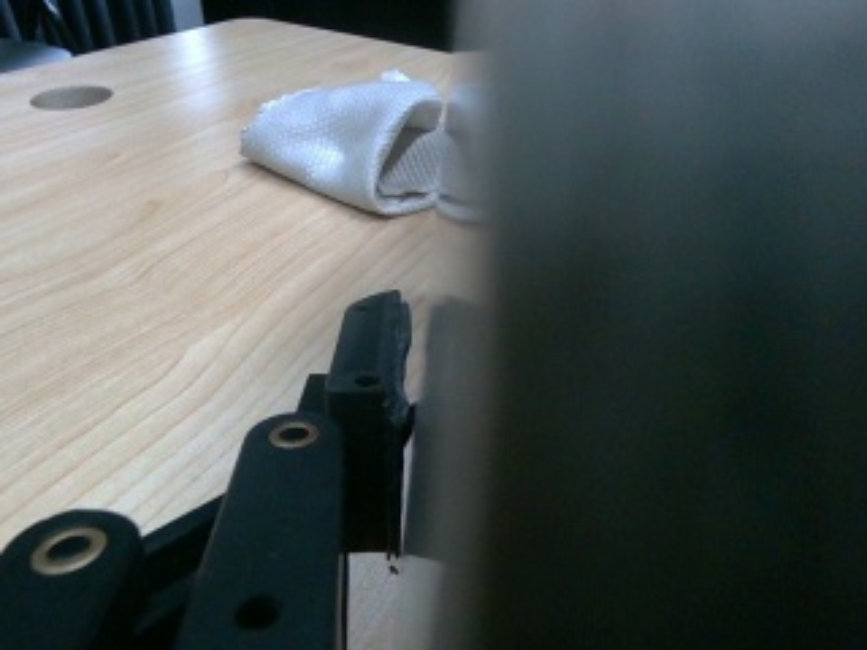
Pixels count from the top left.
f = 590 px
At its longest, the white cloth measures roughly 10.0 centimetres.
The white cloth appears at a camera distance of 27.2 centimetres.
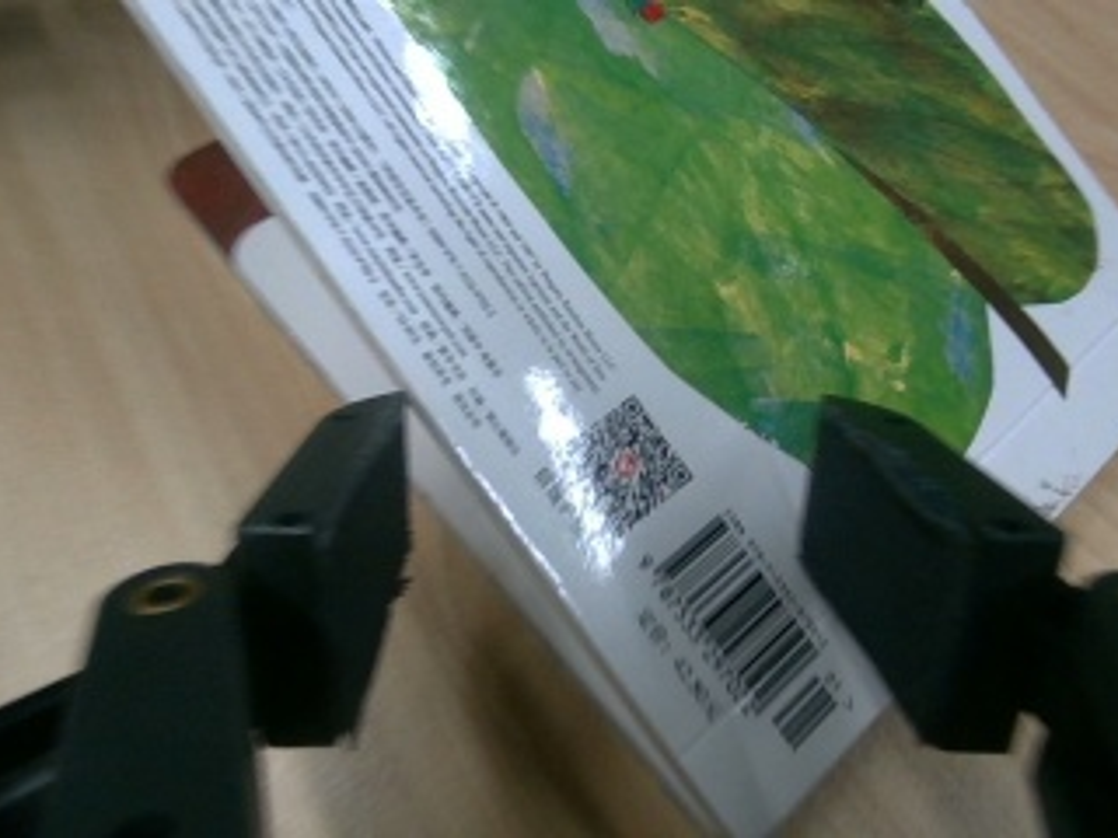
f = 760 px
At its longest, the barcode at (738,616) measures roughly 2.4 centimetres.
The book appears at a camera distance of 11.9 centimetres.
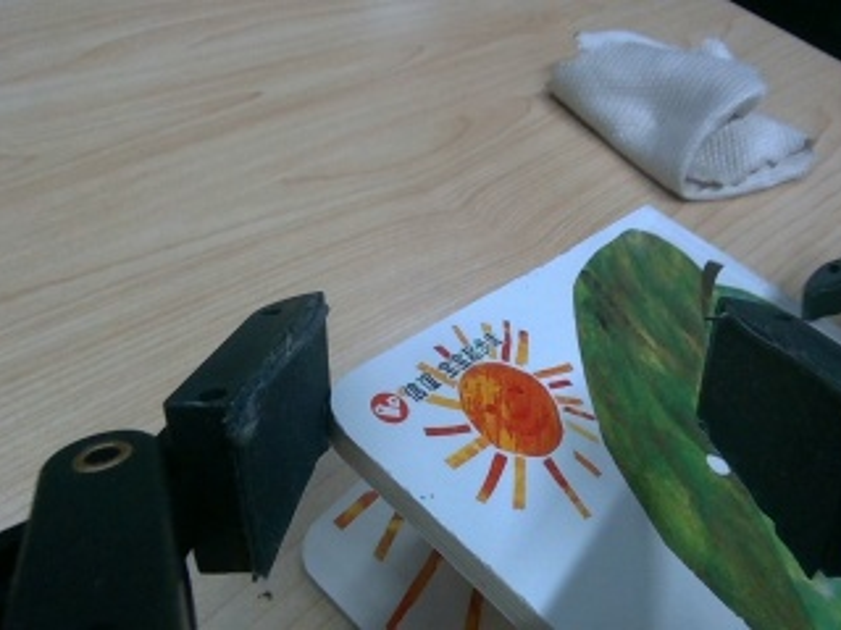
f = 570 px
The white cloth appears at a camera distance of 26.7 centimetres.
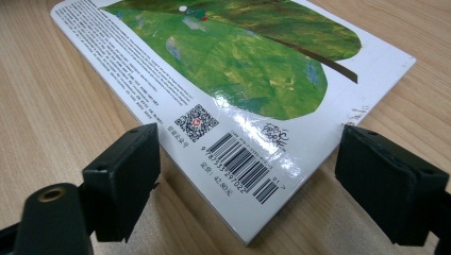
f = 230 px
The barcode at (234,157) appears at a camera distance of 9.7 centimetres.
